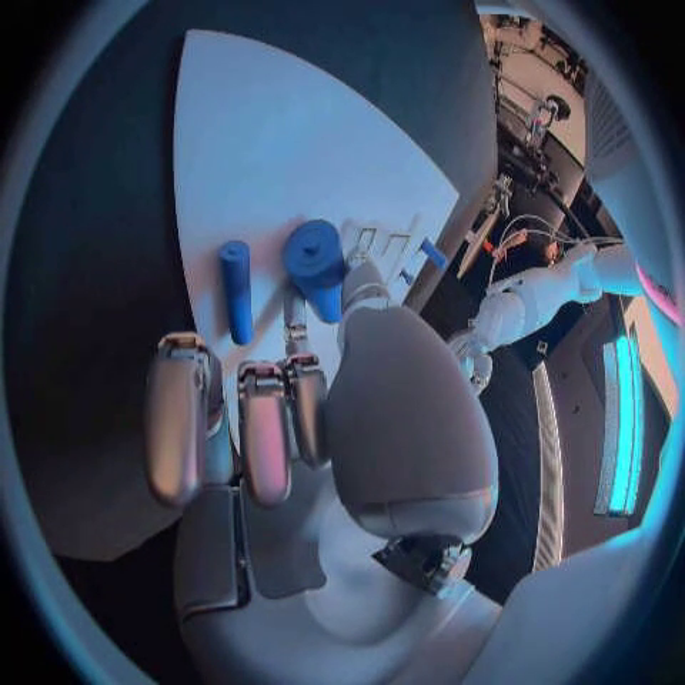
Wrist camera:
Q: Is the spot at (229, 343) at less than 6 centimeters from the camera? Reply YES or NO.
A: NO
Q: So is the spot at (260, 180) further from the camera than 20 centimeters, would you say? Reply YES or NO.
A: NO
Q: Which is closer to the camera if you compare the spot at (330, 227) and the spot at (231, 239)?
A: the spot at (231, 239)
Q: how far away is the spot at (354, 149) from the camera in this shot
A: 10 centimeters
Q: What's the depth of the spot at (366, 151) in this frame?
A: 10 centimeters
